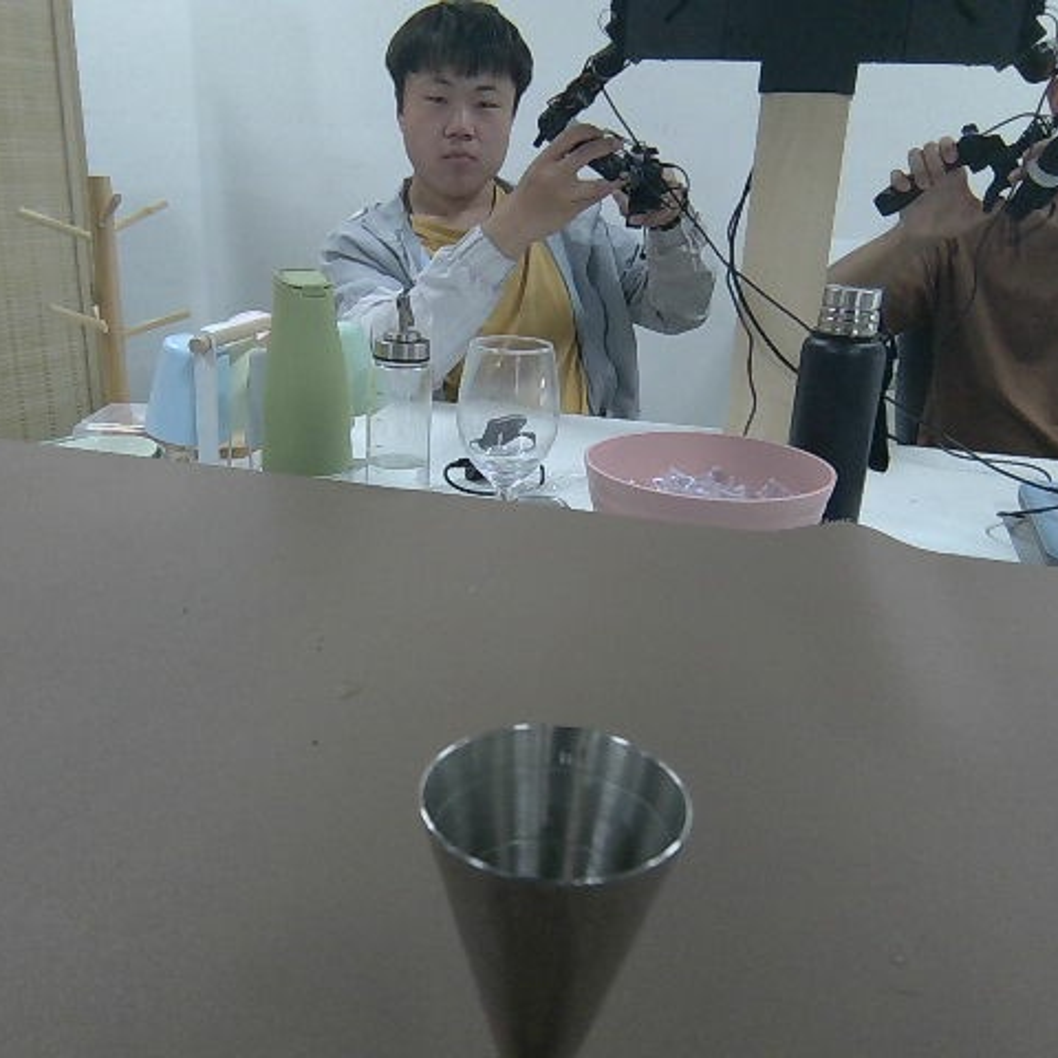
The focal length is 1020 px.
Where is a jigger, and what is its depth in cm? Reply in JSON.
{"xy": [558, 825], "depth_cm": 20.0}
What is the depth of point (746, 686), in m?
0.459
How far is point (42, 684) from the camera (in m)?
0.441
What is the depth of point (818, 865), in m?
0.344
